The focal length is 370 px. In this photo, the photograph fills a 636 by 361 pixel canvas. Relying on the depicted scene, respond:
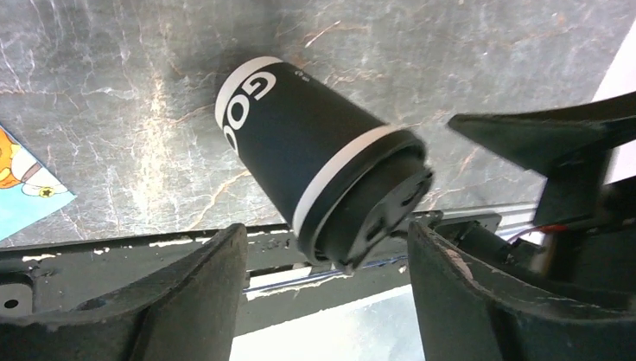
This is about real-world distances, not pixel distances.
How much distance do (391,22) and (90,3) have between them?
0.211 m

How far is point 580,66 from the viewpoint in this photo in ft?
1.808

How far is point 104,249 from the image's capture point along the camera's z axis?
0.810 ft

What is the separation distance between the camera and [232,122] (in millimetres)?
220

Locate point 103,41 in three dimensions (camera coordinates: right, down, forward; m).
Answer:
(-0.112, -0.072, 0.198)

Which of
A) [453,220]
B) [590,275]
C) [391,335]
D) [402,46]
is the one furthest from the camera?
[391,335]

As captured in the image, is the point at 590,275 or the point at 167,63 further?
the point at 167,63

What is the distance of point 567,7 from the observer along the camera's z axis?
0.454 m

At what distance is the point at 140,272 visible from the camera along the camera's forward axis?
0.268 metres

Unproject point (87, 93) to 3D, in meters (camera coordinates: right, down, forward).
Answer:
(-0.123, -0.046, 0.204)

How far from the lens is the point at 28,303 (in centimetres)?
22.7

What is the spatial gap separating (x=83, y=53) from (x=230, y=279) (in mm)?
151

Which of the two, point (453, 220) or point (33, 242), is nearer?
point (33, 242)

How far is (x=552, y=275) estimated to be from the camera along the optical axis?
0.207 metres

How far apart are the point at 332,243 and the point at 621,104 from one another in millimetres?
168

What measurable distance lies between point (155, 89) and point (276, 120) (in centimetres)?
8.1

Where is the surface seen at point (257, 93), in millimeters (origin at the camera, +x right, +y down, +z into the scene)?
(-34, -49, 212)

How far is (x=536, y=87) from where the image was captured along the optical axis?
19.62 inches

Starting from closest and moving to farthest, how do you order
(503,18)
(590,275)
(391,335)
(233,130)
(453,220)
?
(590,275)
(233,130)
(503,18)
(453,220)
(391,335)

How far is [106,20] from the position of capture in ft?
0.638

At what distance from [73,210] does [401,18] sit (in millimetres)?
274

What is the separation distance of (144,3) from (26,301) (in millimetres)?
186
